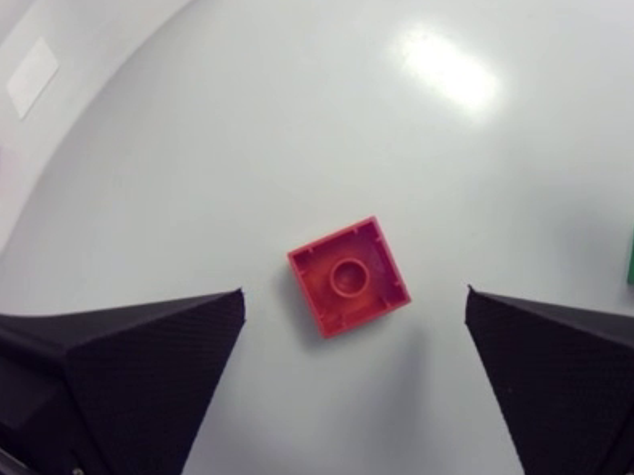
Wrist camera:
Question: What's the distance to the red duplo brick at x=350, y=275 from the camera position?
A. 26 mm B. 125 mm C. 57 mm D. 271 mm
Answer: B

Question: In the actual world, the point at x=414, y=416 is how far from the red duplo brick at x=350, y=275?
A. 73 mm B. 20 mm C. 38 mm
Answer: A

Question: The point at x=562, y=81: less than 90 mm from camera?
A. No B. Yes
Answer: A

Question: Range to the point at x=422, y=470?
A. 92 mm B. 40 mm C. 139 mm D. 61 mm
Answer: C

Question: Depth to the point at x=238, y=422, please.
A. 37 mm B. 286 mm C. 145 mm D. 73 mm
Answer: C

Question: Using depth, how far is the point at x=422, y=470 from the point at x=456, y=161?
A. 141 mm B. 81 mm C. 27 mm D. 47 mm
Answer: A

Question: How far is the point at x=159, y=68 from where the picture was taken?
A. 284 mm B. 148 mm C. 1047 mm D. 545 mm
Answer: B

